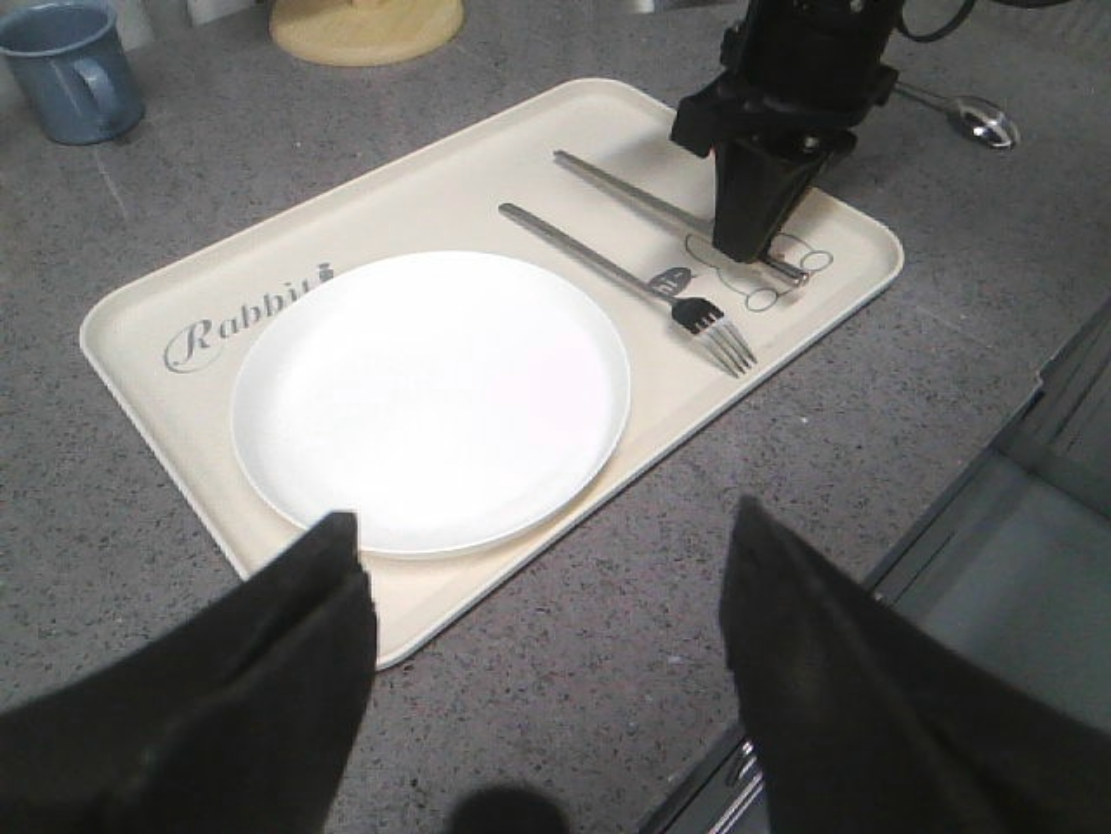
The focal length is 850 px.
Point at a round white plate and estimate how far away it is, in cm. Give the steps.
Position in the image: (438, 395)
Opposite edges: (233, 404), (627, 404)
Size in pixels = 627 - 233 = 394 px
Real size ≈ 18.0 cm
Distance from the camera = focal length × real size / size in pixels = 850 × 18.0 / 394 = 38.8 cm
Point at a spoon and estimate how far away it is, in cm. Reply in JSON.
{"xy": [981, 120], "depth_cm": 55.9}
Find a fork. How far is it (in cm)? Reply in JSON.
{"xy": [700, 317], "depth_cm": 42.5}
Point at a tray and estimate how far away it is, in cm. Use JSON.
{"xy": [167, 339], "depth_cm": 44.3}
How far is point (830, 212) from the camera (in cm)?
49.9
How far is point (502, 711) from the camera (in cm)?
31.4
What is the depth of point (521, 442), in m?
0.390
